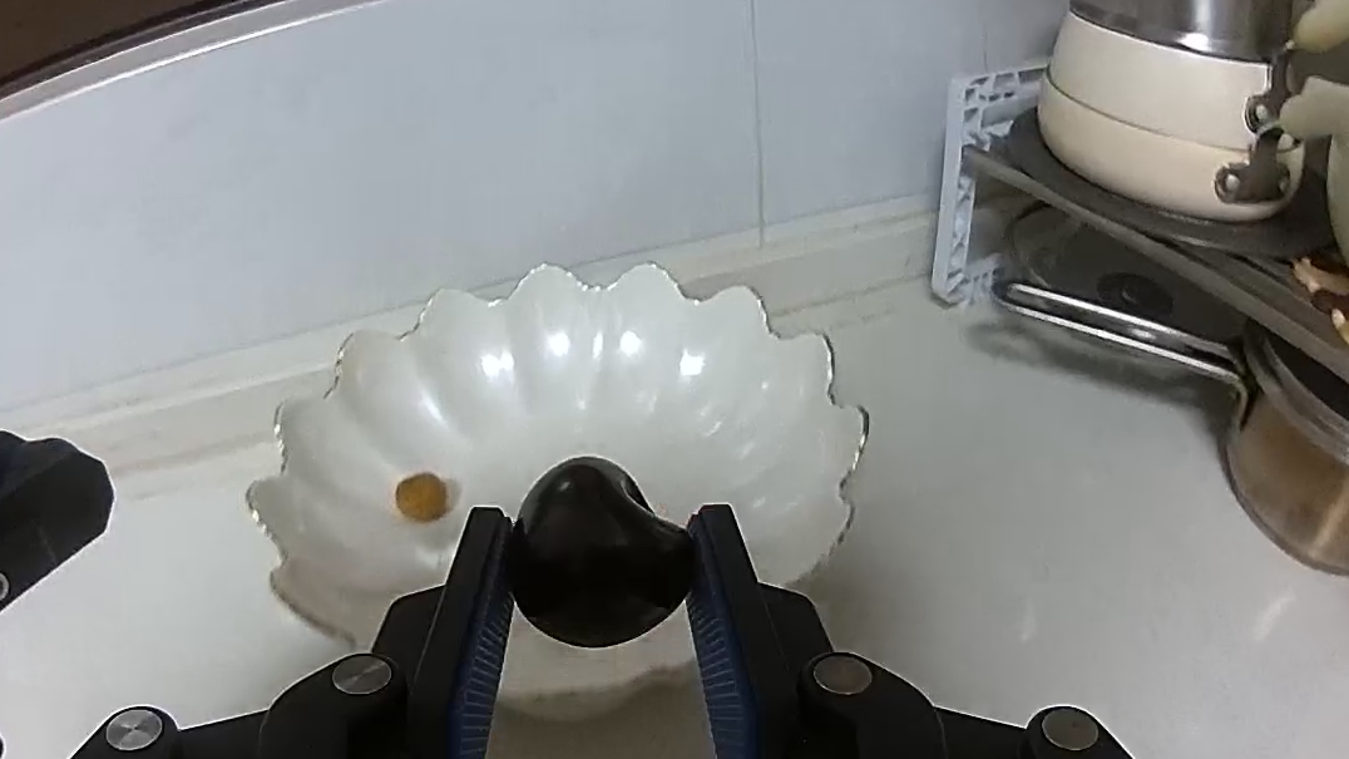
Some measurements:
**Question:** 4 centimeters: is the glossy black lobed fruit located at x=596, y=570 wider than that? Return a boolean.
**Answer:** false

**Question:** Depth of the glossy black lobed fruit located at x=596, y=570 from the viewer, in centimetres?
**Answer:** 10.8 centimeters or so.

